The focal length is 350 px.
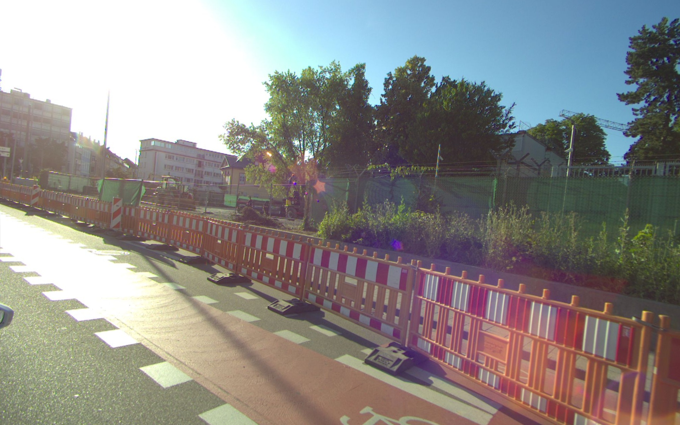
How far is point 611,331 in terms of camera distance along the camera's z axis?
556 centimetres

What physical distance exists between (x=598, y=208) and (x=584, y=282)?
8.90 feet

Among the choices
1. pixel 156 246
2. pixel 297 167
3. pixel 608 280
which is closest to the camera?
pixel 608 280

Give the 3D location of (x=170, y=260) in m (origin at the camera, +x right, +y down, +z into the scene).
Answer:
(-4.27, 0.93, 8.70)

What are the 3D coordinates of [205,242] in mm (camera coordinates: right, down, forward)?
(-3470, 509, 8895)

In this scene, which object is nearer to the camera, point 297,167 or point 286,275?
point 286,275

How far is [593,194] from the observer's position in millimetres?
7868

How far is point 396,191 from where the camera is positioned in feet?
37.2

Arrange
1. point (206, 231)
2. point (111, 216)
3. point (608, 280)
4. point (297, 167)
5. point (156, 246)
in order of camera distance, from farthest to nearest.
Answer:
point (297, 167) → point (111, 216) → point (156, 246) → point (206, 231) → point (608, 280)

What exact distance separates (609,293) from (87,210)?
17.0 metres

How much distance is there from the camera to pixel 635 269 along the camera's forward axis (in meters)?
6.05

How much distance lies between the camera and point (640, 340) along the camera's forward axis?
529cm

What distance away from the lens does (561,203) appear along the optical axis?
8.27 meters

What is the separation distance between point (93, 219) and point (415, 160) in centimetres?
2278

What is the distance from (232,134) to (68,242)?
34461 millimetres

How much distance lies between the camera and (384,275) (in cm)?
445

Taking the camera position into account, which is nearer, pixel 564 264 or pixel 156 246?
pixel 564 264

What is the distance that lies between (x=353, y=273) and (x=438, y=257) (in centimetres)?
368

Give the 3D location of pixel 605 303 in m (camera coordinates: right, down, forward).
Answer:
(4.24, 1.26, 5.62)

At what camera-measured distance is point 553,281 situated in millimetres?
6260

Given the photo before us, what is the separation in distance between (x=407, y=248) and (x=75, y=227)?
511 inches

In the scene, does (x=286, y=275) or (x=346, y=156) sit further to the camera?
(x=346, y=156)

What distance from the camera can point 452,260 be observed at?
7.76 m
